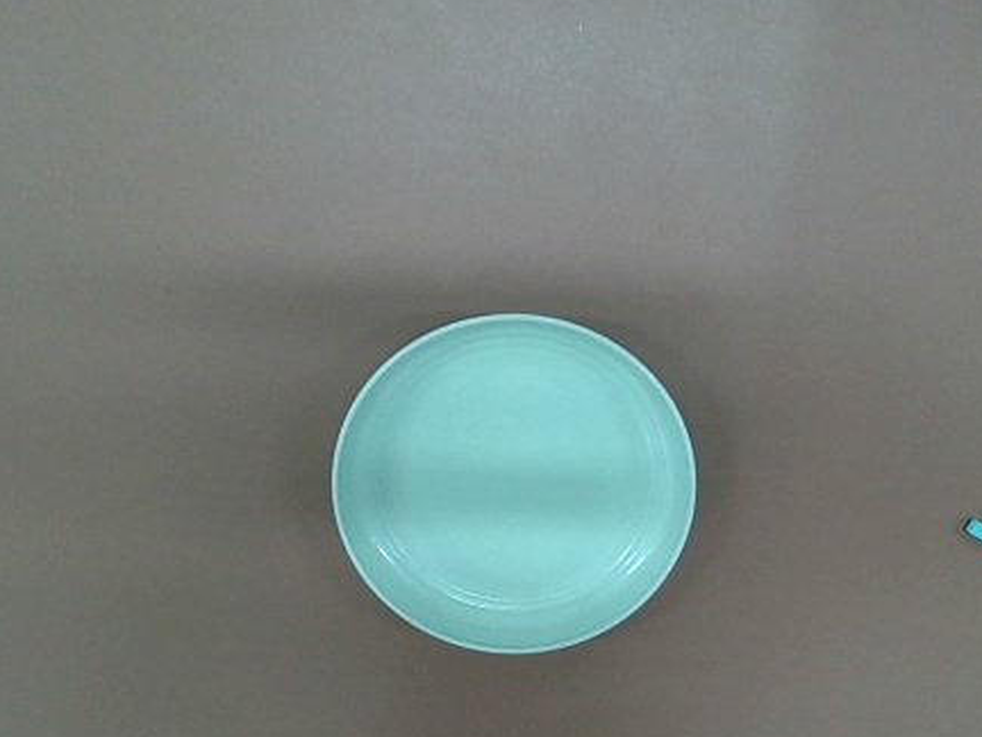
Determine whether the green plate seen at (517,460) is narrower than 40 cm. Yes.
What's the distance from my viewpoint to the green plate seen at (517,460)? 50.2 cm.
